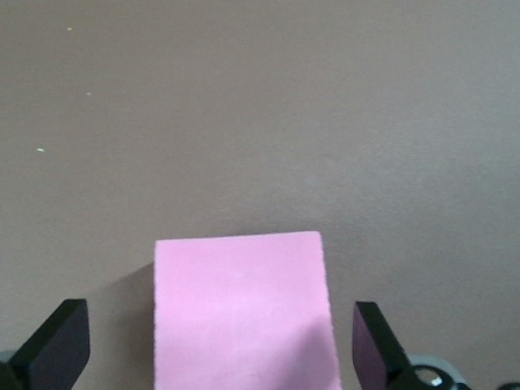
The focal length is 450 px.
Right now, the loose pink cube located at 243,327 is 0.6 in from the gripper tips.
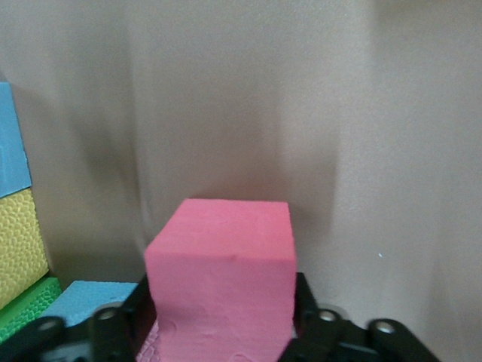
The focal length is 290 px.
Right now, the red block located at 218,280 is 2.2 in from the gripper tips.
